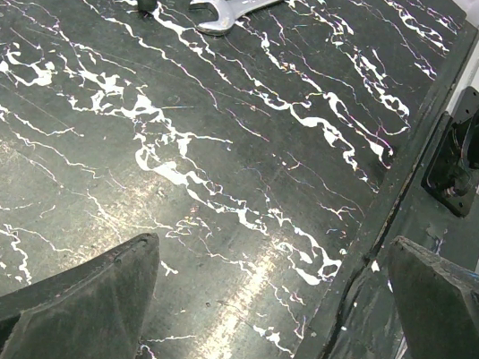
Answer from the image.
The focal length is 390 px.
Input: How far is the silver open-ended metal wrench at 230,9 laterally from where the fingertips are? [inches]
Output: 2.0 inches to the left
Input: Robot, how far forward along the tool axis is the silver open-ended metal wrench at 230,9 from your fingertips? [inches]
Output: about 13.6 inches
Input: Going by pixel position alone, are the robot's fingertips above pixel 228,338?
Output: yes
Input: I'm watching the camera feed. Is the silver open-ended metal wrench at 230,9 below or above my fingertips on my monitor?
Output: above
